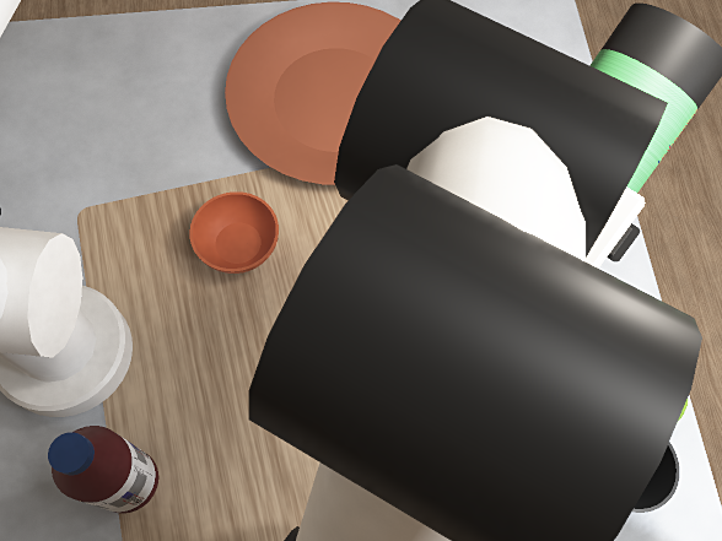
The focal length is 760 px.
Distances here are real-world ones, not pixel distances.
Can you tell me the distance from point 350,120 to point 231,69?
23.04 inches

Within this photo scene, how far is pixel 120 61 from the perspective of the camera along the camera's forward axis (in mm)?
905

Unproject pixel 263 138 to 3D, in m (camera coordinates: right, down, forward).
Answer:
(-0.109, -0.148, 0.850)

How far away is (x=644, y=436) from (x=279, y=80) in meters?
0.753

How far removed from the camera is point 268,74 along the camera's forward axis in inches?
35.07

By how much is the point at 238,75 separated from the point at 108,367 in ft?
1.196

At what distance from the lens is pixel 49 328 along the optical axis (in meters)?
0.590

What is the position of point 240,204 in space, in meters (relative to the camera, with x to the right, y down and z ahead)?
(-0.129, -0.071, 0.812)

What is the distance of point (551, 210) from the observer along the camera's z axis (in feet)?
0.932

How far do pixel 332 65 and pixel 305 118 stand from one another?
3.17 inches

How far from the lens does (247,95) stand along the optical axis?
87.1 centimetres

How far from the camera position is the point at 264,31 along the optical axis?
898 millimetres

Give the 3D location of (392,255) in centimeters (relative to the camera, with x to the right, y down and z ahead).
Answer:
(1.0, -0.5, 23.3)

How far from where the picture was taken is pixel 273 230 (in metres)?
0.800

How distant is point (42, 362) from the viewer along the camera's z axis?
665 mm

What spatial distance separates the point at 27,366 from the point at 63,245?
0.136 m

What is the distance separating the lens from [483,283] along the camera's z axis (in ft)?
0.753
